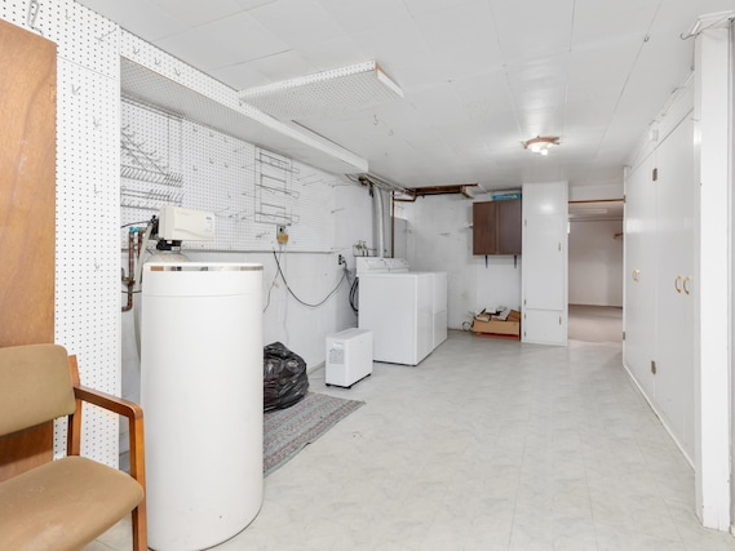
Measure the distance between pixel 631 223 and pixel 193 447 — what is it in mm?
4284

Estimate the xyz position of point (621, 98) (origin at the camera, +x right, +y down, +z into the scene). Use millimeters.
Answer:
(1785, -1239, 2553)

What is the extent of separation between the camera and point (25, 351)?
4.84 feet

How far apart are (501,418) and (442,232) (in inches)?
164

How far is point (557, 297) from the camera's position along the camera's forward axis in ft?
17.5

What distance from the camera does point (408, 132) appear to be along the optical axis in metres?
3.32

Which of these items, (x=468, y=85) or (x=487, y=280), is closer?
(x=468, y=85)

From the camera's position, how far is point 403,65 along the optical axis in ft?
7.16

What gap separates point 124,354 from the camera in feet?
7.83

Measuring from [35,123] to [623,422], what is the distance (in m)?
3.91

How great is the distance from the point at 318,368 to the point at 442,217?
11.9 feet

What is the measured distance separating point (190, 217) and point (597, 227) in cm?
1053

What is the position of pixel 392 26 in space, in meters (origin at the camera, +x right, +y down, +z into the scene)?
(0.12, -1.21, 1.82)

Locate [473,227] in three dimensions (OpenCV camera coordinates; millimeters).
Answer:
(1763, -791, 6142)

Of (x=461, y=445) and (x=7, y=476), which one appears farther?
(x=461, y=445)

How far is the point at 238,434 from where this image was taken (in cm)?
168

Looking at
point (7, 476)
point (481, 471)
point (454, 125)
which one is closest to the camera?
point (7, 476)

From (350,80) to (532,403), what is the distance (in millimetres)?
2914

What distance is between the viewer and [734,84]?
1.62 m

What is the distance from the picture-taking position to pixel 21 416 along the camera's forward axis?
141cm

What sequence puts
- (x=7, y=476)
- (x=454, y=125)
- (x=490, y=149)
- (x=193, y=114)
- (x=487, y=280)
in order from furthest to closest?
(x=487, y=280), (x=490, y=149), (x=454, y=125), (x=193, y=114), (x=7, y=476)

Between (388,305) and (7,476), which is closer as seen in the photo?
(7,476)

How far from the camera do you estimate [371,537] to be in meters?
1.67
